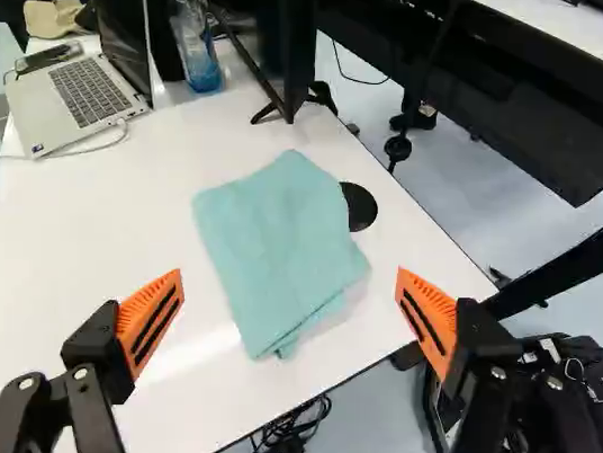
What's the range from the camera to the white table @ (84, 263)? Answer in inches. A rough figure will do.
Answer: 14 inches
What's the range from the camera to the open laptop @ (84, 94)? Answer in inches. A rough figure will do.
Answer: 22 inches
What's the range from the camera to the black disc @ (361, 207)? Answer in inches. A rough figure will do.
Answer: 15 inches
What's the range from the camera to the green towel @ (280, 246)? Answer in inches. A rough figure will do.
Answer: 13 inches
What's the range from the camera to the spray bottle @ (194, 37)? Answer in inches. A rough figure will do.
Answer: 19 inches
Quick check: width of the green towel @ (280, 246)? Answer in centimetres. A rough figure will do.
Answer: 17 centimetres
